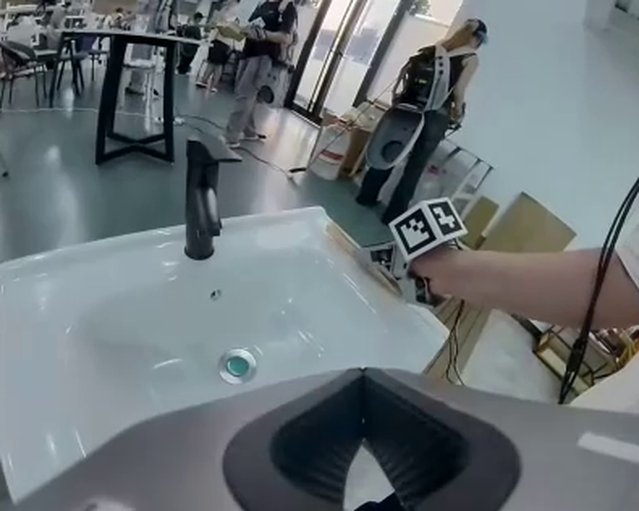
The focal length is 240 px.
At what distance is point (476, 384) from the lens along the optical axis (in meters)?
1.17

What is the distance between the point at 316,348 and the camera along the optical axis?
35.3cm

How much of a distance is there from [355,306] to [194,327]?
0.815ft

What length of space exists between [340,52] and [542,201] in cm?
343.1

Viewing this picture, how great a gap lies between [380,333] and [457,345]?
47.99 inches

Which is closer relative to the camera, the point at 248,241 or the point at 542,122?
the point at 248,241

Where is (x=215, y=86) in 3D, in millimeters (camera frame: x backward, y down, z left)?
(-3721, -2909, 1909)

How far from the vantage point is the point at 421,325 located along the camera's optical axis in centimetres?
40.0

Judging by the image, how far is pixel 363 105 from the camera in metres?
2.26

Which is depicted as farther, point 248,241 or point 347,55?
point 347,55

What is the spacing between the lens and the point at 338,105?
3.31 metres

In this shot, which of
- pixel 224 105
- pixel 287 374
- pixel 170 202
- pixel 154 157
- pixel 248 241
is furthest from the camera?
pixel 224 105

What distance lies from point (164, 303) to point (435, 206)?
1.312 feet

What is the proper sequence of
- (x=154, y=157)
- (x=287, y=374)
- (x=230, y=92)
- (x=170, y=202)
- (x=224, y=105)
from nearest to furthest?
(x=287, y=374) → (x=170, y=202) → (x=154, y=157) → (x=224, y=105) → (x=230, y=92)

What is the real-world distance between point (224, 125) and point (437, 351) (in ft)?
8.83

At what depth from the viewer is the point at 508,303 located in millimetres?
255

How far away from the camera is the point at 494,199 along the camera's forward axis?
1.77 m

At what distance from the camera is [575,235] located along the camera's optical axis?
1319 millimetres

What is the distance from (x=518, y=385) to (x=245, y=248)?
1.91 m

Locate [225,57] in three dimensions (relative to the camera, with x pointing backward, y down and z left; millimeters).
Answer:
(-3464, -3335, 1735)

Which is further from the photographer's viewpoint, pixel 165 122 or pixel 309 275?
pixel 165 122

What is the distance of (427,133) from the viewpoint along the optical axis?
1.36m

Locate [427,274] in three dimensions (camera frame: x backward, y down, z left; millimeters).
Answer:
(-331, 28, -157)
